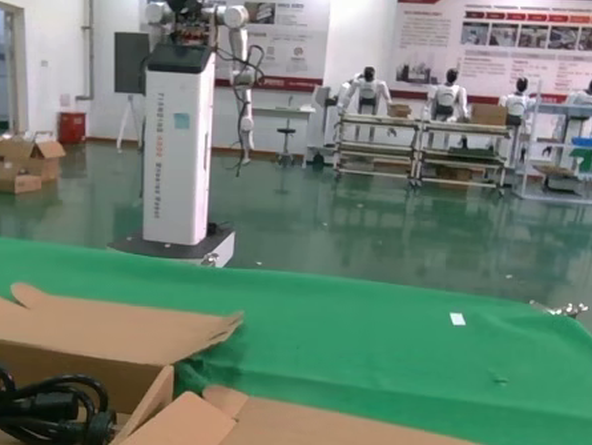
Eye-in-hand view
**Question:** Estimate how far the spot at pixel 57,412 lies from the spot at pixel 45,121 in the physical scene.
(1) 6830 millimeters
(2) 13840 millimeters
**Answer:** (1) 6830 millimeters

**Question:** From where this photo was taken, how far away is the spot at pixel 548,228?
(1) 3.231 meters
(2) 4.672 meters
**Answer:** (2) 4.672 meters

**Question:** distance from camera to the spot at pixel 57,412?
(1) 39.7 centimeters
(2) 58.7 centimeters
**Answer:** (1) 39.7 centimeters

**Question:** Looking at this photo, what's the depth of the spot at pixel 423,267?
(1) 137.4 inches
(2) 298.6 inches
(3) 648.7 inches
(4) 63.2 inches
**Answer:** (1) 137.4 inches

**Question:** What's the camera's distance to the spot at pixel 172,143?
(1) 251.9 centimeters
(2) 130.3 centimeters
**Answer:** (1) 251.9 centimeters

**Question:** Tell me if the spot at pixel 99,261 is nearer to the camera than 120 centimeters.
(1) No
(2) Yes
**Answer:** (2) Yes

